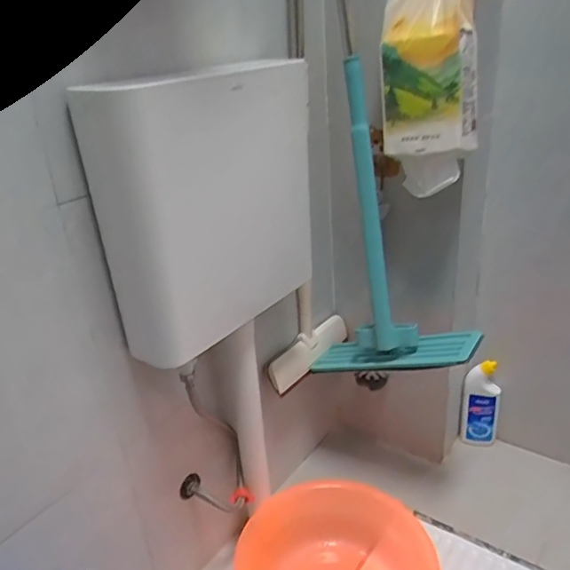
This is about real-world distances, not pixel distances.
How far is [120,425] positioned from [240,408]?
0.720 feet

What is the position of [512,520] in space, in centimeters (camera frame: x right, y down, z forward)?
(50.5, 52.3, 119.5)

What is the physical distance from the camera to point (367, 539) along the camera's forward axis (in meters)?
1.02

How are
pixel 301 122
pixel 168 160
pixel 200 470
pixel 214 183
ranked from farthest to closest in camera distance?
pixel 200 470 > pixel 301 122 > pixel 214 183 > pixel 168 160

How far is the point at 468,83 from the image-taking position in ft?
2.78

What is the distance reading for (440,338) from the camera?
39.38 inches

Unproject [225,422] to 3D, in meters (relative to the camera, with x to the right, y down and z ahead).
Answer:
(-0.107, 0.250, 0.981)

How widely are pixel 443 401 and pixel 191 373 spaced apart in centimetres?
65.8

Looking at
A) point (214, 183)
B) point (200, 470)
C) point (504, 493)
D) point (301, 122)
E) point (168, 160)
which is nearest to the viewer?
point (168, 160)

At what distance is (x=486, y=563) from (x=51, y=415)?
0.81 meters

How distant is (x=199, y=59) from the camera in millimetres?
847

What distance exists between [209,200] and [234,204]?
48 millimetres

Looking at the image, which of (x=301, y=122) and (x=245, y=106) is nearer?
(x=245, y=106)

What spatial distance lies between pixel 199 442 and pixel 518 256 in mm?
705

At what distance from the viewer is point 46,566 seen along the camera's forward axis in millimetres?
777

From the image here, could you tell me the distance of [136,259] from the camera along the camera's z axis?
69.1 cm

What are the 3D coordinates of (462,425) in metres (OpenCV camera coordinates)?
(0.410, 0.326, 1.247)

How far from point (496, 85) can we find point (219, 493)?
906mm

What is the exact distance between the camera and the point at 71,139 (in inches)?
25.65

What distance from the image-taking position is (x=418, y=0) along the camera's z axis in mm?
832

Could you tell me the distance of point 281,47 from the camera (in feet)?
3.03

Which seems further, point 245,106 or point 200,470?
point 200,470
